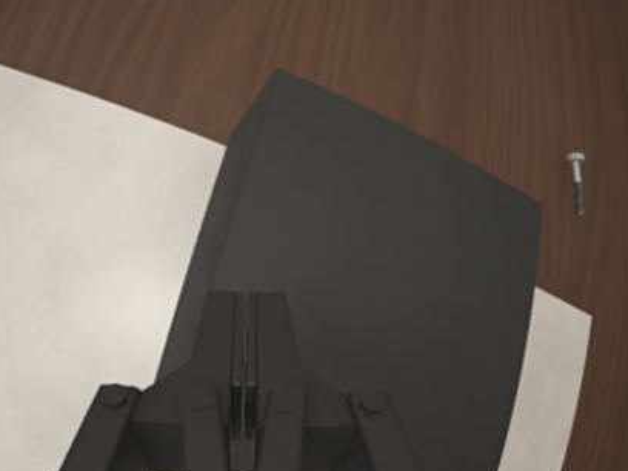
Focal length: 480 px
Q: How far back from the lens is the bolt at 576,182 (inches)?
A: 11.7
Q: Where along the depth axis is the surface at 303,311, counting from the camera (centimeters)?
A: 13.9
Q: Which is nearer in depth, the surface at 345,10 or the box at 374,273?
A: box at 374,273
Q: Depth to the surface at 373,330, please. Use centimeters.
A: 14.7
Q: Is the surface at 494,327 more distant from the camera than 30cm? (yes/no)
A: no
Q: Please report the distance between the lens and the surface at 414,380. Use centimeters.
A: 15.1
